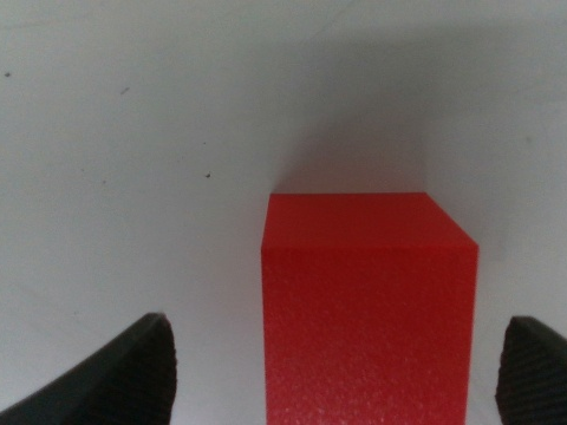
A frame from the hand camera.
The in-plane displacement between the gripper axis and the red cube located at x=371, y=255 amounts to 0.8 cm to the right and 1.8 cm up.
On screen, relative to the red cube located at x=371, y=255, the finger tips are lower.
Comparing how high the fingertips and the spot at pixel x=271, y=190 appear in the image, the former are lower.
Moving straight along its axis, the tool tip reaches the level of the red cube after 1.3 cm.
